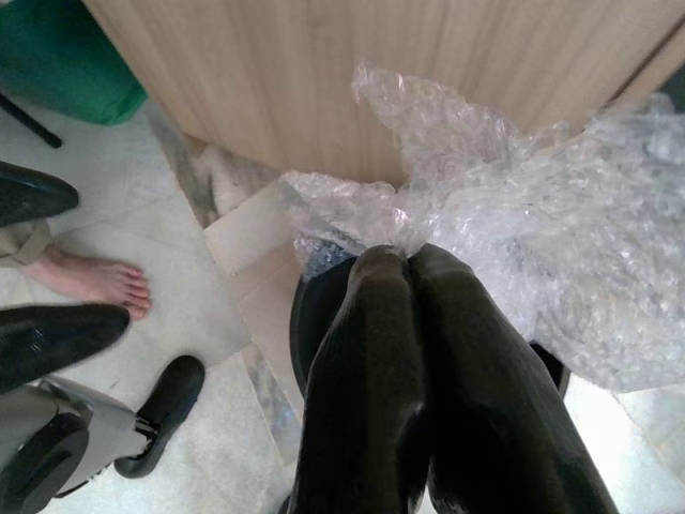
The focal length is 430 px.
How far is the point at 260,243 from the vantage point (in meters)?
0.78

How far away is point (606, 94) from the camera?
11.35 inches

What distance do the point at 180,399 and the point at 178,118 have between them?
17.71 inches

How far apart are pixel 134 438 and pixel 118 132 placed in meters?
0.61

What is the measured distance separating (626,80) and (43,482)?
511 mm

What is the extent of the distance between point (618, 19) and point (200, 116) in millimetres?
553

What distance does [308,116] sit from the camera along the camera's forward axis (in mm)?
495

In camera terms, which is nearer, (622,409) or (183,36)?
(183,36)

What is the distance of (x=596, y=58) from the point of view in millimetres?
268

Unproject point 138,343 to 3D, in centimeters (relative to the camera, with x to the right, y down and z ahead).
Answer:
(-34.8, 15.5, 74.1)

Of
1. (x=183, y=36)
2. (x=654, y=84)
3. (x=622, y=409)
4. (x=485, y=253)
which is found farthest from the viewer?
(x=622, y=409)

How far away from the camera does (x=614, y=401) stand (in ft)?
2.24

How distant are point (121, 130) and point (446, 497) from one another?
97.0 centimetres

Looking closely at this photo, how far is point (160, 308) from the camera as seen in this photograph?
2.484ft

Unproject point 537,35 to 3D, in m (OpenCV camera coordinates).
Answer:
(0.124, -0.137, 0.271)

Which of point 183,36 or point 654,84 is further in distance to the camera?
point 183,36

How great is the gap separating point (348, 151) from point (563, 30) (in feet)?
0.99

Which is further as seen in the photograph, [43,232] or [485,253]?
[43,232]

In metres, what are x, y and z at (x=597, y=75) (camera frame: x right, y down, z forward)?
(0.166, -0.115, 0.279)

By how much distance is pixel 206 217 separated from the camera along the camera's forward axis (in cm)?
80.2

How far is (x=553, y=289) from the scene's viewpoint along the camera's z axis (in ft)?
0.42

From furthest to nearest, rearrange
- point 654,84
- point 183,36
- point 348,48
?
point 183,36, point 348,48, point 654,84

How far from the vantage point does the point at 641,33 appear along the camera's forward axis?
241mm
